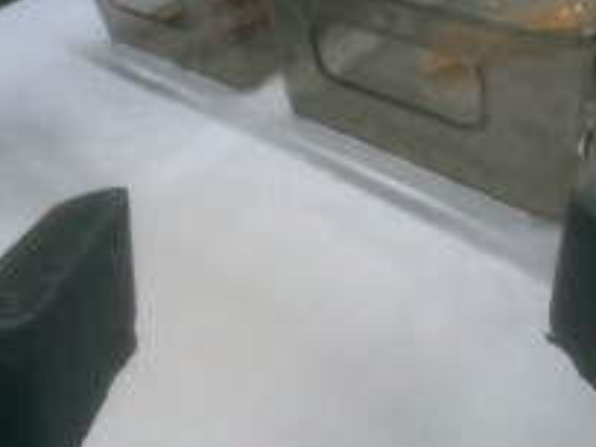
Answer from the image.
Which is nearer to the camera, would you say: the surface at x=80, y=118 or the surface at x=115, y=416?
The surface at x=115, y=416, by the look of it.
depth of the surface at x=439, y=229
About 24.3 centimeters.
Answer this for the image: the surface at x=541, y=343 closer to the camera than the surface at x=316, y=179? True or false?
true
